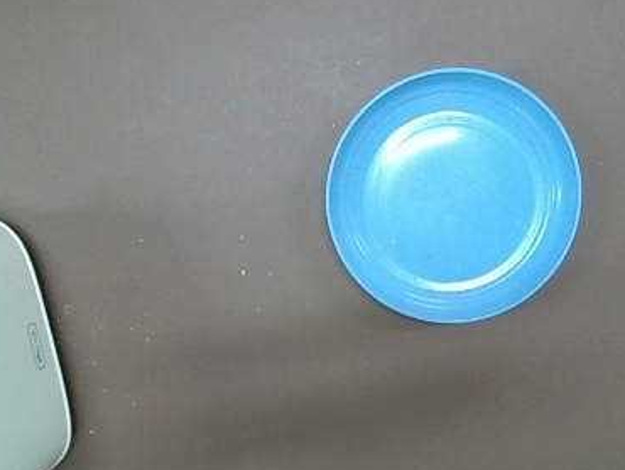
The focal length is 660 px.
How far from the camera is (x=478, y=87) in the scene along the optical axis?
0.514 m

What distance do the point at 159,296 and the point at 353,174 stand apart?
0.194 meters

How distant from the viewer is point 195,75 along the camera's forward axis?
54.0 cm

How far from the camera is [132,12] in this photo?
1.766ft

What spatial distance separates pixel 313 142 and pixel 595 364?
29.8cm

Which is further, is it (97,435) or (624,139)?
(97,435)

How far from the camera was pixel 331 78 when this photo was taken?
534 millimetres

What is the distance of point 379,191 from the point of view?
0.531 meters

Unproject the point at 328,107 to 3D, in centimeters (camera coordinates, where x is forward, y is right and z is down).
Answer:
(53.6, 1.3, -10.3)

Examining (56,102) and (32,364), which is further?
(56,102)

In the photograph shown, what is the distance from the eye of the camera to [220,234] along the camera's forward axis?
0.549 metres

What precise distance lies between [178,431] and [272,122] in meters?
0.278

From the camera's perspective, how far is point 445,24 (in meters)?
0.526

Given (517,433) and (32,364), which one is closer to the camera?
(32,364)

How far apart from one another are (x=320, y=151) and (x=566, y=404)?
29.7 centimetres

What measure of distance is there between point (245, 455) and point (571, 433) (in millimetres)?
280

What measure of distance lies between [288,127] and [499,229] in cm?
19.0

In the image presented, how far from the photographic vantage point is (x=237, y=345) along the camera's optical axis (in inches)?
21.88

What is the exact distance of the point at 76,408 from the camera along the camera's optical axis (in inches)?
22.36

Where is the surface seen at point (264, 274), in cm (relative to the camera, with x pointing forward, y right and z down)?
(55.0, -4.0, 3.4)

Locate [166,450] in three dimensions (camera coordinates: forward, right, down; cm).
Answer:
(56.7, -12.9, 19.0)
